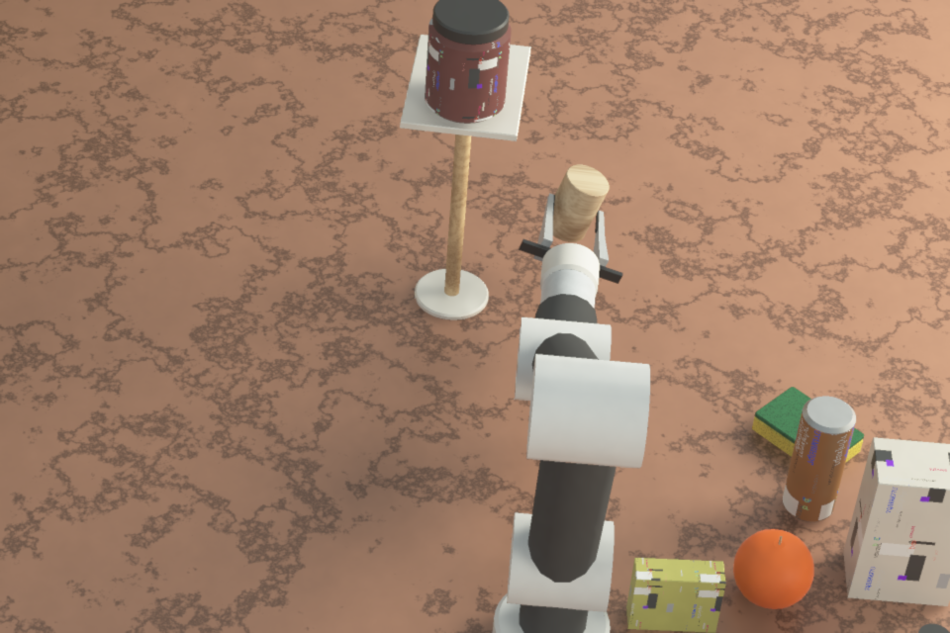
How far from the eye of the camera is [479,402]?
7.505ft

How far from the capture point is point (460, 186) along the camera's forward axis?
90.49 inches

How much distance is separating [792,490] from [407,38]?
0.917 meters

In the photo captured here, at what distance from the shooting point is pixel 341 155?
8.512ft

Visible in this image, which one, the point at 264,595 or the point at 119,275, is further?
the point at 119,275

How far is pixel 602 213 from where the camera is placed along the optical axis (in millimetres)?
2375

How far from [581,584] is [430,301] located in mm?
551

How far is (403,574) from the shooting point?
209.9cm

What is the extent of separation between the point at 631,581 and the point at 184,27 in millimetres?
1093

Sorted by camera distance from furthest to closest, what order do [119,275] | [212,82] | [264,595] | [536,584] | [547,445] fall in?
[212,82], [119,275], [264,595], [536,584], [547,445]

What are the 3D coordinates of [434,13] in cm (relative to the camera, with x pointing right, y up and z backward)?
(-3.9, 29.8, -211.5)

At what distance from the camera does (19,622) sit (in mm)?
2023

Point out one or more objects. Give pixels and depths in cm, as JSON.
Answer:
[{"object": "jar", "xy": [467, 59], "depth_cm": 210.9}]

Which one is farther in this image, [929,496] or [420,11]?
[420,11]

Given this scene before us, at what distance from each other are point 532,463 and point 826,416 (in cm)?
31.2

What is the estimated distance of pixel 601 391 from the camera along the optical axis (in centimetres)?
167.5

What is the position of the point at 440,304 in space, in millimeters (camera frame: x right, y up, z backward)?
(-38, 14, -2390)

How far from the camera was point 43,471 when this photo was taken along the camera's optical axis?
2.171 metres
